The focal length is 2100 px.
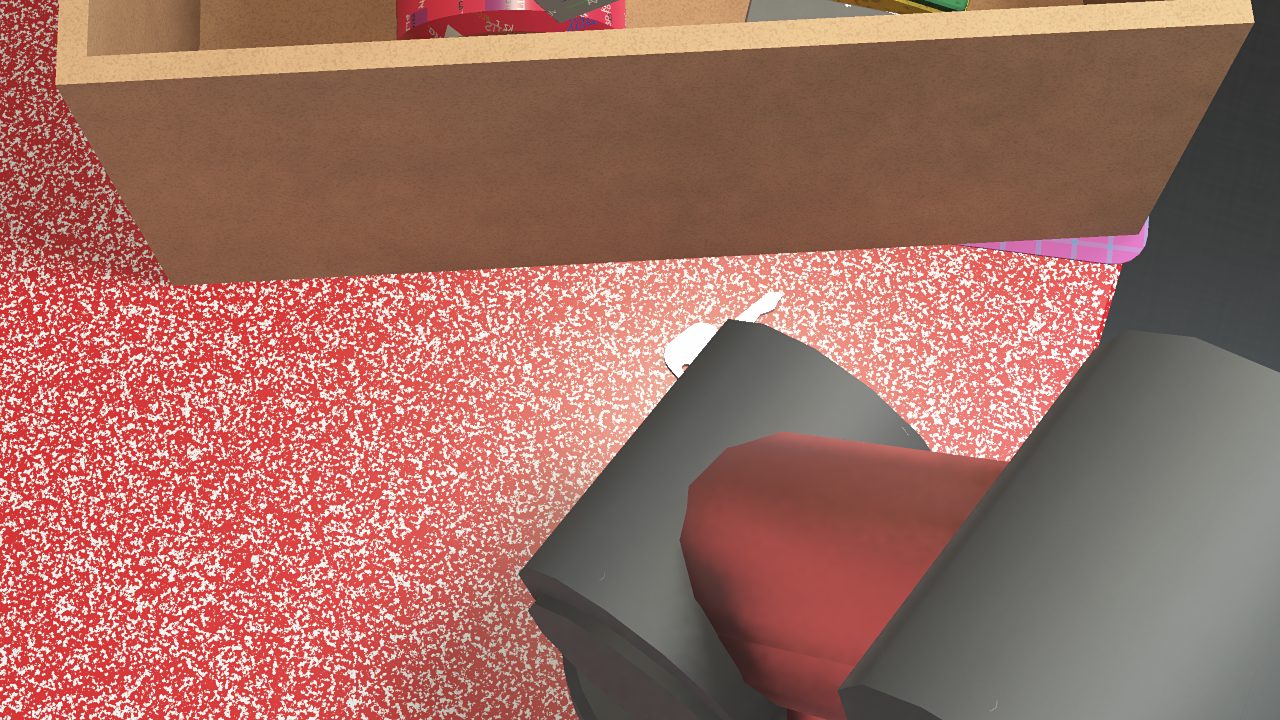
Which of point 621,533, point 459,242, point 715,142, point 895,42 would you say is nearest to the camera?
point 621,533

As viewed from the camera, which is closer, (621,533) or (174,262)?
(621,533)

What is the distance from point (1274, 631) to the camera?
16.51 inches

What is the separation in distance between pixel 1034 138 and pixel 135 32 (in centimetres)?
31.8

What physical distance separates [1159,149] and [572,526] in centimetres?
27.3

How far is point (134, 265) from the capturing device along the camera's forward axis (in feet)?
2.707

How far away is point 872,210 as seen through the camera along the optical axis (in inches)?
31.05

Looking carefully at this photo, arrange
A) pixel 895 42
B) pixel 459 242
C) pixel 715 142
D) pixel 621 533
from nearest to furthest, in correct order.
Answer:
pixel 621 533 → pixel 895 42 → pixel 715 142 → pixel 459 242

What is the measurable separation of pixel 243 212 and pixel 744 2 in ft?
0.756

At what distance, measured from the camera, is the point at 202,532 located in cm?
78.8

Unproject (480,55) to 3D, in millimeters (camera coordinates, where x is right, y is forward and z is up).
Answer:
(-50, 663, 96)

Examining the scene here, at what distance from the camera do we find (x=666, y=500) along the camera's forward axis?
61.0 cm

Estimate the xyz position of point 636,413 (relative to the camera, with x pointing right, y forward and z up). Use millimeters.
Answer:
(-1, 803, -20)

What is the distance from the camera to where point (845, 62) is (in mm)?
676

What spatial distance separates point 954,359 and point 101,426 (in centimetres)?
32.9

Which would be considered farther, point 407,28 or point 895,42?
point 407,28

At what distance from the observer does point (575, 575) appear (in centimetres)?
60.7

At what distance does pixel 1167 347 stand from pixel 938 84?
0.259m

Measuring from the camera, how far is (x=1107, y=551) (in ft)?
1.395

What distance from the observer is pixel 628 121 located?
2.320 feet

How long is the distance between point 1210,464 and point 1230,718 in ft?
0.169

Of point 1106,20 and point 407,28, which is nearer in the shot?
point 1106,20

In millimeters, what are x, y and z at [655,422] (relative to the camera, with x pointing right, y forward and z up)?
(5, 636, -19)
